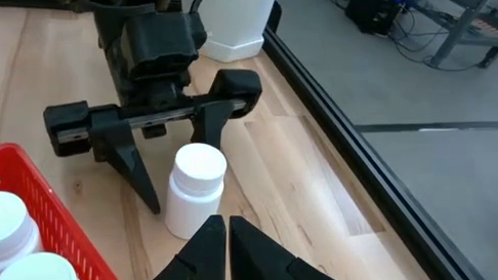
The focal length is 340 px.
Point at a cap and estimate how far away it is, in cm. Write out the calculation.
Location: (200, 162)
Edge pixels: (174, 163), (224, 175)
Apparent size = sqrt((224 - 174)**2 + (175 - 163)**2) = 51 px
Real size ~ 3.4 cm
Distance from the camera = focal length * real size / apparent size = 340 * 3.4 / 51 = 22.7 cm
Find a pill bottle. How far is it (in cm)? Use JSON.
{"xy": [38, 279], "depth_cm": 15.3}
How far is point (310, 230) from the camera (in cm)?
29.2
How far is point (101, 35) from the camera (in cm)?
29.6
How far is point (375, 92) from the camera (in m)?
2.33
